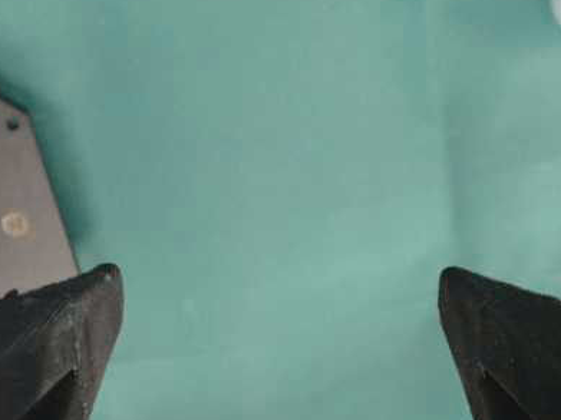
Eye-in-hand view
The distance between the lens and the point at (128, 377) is 18.6 inches.
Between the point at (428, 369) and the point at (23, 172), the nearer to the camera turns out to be the point at (23, 172).
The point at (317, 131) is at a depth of 17.0 inches.
